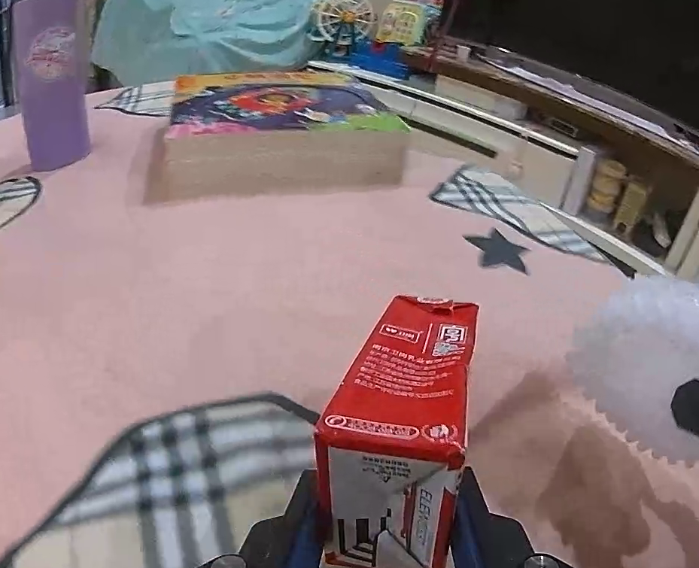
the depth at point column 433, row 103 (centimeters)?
147 cm.
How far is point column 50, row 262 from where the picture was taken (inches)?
9 in.
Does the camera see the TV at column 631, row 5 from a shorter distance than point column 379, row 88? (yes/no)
Yes.
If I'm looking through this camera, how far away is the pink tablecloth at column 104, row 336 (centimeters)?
19 cm.
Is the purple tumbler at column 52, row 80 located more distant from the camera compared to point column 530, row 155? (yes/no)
No.
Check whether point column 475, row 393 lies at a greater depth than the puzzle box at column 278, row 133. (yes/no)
No.
